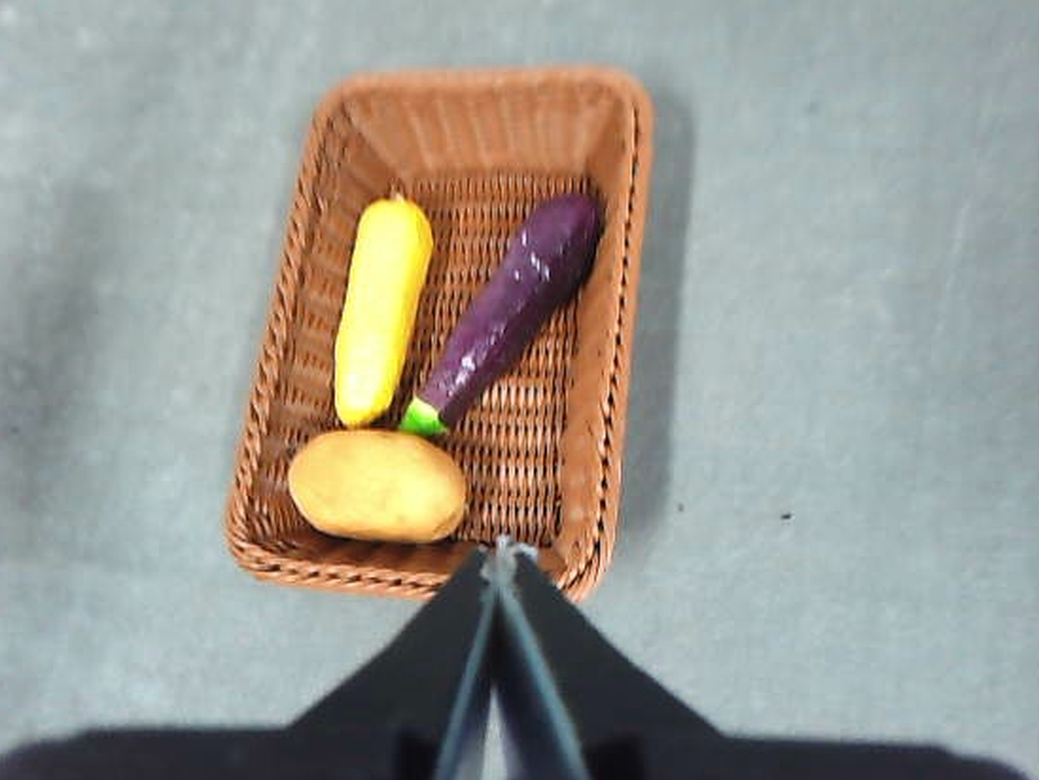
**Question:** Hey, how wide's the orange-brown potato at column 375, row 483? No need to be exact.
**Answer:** Around 54 mm across.

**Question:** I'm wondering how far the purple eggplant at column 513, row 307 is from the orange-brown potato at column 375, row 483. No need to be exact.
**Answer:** It's about 118 mm.

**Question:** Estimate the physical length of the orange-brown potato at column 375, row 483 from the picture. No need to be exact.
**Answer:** Estimated 88 mm.

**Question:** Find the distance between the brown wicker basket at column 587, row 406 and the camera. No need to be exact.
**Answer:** That's 427 mm.

